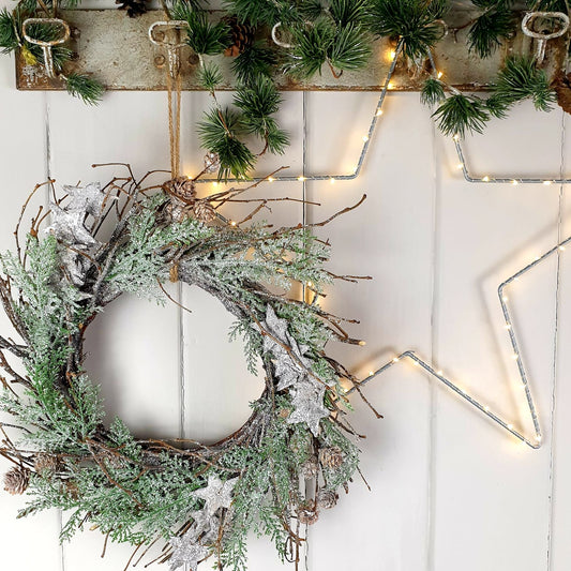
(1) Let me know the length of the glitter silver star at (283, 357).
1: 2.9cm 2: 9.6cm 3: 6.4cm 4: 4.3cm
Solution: 2
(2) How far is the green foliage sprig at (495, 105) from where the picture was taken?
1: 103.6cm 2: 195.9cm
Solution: 1
